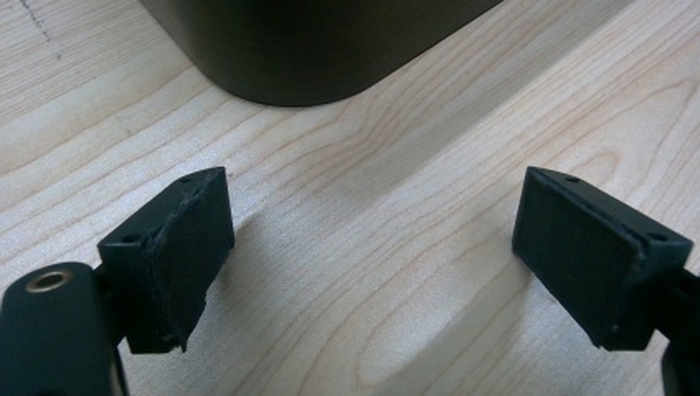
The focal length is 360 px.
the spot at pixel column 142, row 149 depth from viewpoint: 112 mm.
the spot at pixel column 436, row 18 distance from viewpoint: 119 mm.
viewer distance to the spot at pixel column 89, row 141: 113 mm.
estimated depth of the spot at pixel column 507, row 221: 104 mm.
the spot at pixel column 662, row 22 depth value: 140 mm.
